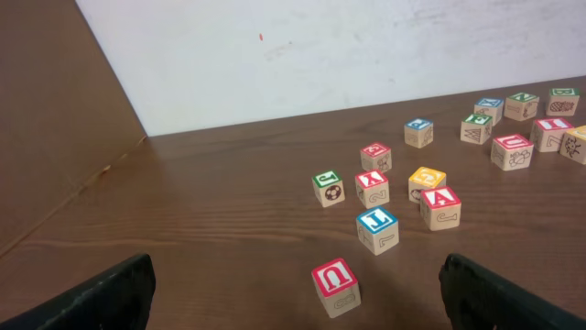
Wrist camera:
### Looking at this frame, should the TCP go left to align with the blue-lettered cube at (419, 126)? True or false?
False

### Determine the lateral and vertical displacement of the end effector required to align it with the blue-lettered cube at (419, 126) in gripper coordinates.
Right by 0.176 meters and down by 0.064 meters

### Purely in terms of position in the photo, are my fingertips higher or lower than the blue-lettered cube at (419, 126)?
Lower

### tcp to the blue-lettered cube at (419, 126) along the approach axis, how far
0.332 meters

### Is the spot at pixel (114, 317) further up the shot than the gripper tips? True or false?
False

